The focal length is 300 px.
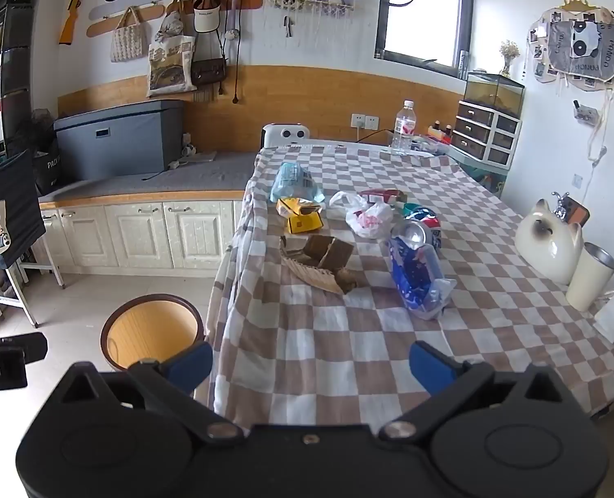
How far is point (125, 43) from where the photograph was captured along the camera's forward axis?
1297 mm

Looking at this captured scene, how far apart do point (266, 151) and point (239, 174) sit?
50.7 cm

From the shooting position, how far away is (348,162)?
92.8 cm

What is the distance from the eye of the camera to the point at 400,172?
0.894 metres

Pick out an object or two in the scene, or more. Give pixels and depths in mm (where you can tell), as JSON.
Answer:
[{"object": "pale blue see-through plastic pack", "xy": [293, 181]}, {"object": "blue starry plastic wrapper", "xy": [415, 281], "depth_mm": 335}, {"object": "white crumpled plastic bag", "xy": [365, 216], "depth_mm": 445}, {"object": "crushed shiny drink can", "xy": [417, 231], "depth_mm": 452}, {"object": "yellow torn paper box", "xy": [300, 216], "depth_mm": 496}]

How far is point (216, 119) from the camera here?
1692mm

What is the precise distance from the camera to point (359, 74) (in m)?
1.615

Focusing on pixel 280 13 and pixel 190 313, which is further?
pixel 280 13

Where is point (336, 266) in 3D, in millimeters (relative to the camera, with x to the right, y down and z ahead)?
(37, 22, 389)

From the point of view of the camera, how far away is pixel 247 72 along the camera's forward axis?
1.561 m

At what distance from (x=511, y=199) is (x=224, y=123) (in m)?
1.726

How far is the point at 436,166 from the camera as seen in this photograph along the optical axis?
3.302ft

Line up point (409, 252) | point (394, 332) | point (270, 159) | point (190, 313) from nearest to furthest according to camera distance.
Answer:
point (394, 332) < point (409, 252) < point (190, 313) < point (270, 159)

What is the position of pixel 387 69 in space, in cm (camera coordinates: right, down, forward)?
(48.6, -113.1, 160.3)

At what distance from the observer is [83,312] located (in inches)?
49.78

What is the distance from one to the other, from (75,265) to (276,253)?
68.71 inches

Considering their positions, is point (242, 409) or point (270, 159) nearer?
point (242, 409)

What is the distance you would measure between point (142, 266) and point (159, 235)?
9.76 inches
